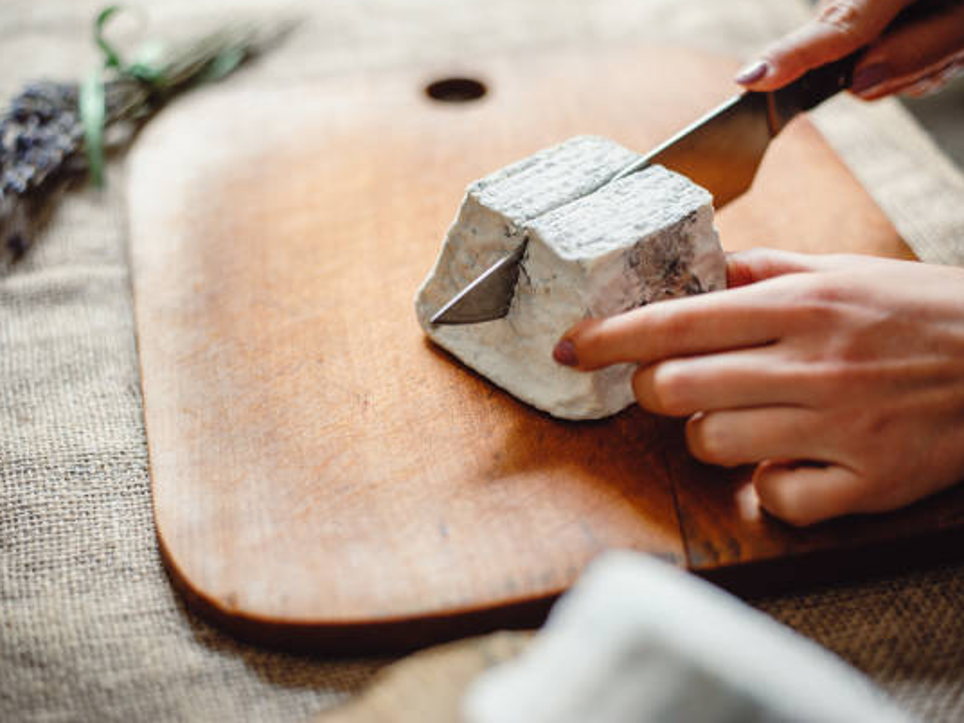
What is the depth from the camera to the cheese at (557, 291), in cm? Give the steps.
Opposite edges: (660, 165), (512, 397)
Real span across the line of sight: about 8.6 cm
Span in the image = sqrt((660 - 512)^2 + (397 - 165)^2) = 275 px
Focal length: about 1770 px
Depth = focal length * real span / span in the image = 1770 * 8.6 / 275 = 55.4 cm
